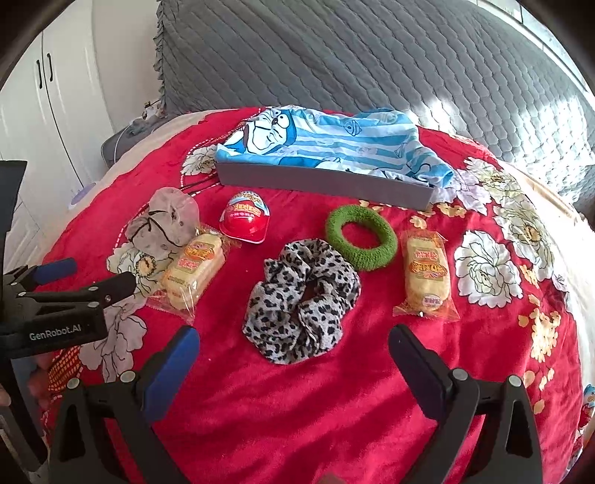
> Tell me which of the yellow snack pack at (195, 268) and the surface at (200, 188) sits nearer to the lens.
The yellow snack pack at (195, 268).
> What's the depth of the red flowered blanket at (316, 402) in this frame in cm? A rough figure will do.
14 cm.
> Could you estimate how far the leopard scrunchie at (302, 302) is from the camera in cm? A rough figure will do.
17 cm.
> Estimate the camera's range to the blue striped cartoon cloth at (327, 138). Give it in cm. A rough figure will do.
40 cm.
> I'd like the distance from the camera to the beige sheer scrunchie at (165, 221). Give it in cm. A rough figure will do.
22 cm.
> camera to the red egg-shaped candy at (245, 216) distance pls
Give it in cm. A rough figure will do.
23 cm.
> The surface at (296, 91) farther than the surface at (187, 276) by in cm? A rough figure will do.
37 cm.
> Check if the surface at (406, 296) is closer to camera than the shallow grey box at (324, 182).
Yes.
